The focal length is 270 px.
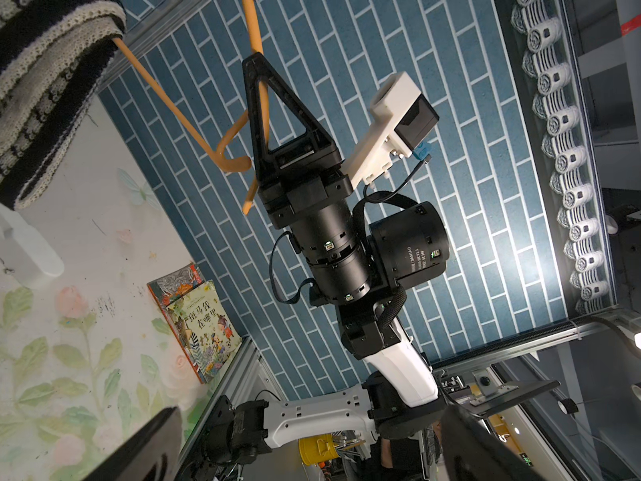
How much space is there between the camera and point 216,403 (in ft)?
1.821

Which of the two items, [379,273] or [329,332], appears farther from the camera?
[329,332]

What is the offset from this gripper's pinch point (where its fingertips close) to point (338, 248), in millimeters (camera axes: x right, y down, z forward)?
(17, -49, 123)

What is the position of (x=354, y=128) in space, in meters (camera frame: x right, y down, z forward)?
(0.075, -0.237, 0.631)

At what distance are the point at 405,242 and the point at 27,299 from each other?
48.7 cm

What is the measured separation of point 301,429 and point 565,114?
2.539 ft

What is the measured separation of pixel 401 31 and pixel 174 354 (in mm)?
770

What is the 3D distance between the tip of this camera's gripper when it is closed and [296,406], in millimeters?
441

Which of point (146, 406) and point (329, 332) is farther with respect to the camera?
point (329, 332)

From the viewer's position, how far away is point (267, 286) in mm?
753

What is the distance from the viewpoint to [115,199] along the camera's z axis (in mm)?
544

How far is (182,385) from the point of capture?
1.670 feet

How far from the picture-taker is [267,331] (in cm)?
79.0

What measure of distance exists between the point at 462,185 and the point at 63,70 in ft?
2.226

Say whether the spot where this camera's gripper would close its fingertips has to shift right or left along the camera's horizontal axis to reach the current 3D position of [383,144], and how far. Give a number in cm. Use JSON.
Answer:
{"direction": "right", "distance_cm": 5.2}

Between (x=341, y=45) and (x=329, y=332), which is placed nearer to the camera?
(x=341, y=45)

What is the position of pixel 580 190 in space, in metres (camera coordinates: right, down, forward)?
(0.568, -0.101, 0.617)

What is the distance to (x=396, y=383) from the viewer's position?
1.143ft

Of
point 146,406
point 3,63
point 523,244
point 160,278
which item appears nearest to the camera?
point 3,63

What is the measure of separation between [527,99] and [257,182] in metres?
0.645

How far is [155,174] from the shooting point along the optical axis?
701 mm

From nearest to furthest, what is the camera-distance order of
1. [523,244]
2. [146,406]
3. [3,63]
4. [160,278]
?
1. [3,63]
2. [146,406]
3. [160,278]
4. [523,244]

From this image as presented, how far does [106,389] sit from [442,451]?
0.494 metres

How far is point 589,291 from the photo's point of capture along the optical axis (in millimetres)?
678

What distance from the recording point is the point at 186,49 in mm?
623

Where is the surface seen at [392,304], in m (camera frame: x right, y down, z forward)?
(0.067, 0.058, 0.253)

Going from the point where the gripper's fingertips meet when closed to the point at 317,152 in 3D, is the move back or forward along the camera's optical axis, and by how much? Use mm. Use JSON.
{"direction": "forward", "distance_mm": 99}
